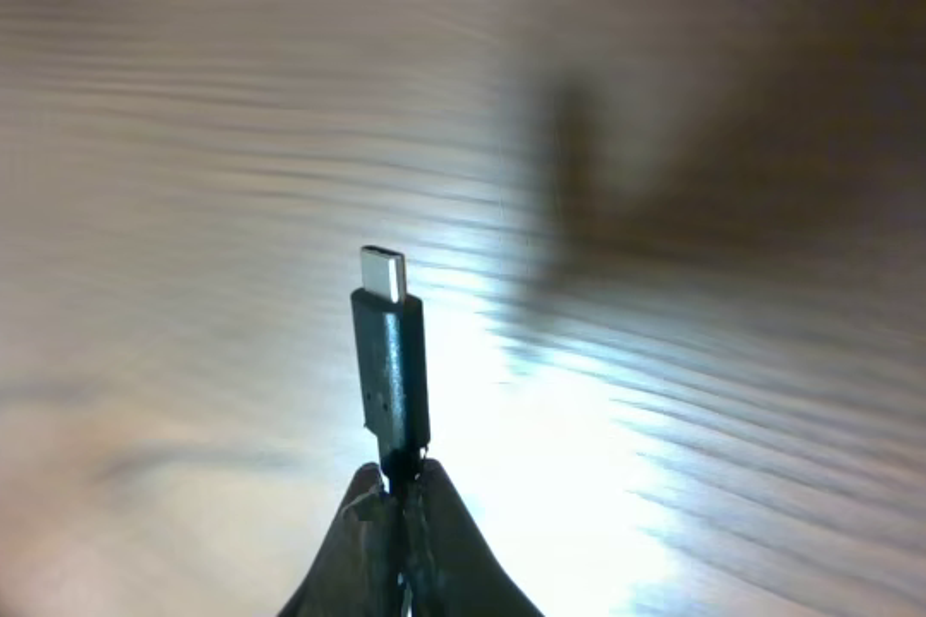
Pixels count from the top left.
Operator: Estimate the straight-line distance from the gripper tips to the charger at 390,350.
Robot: roughly 2.9 centimeters
